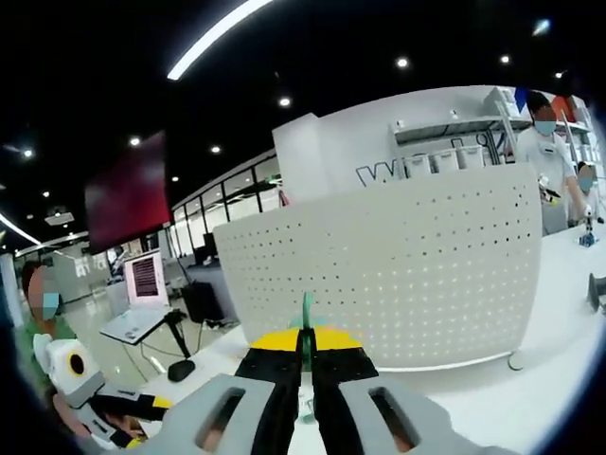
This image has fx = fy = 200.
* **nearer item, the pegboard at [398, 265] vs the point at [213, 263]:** The pegboard at [398, 265].
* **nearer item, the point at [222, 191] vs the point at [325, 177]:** The point at [325, 177].
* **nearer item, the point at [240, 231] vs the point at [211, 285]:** The point at [240, 231].
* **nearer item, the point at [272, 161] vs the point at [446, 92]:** The point at [446, 92].
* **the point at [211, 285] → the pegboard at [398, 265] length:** 258 centimetres.
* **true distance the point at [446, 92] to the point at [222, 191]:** 496 centimetres.
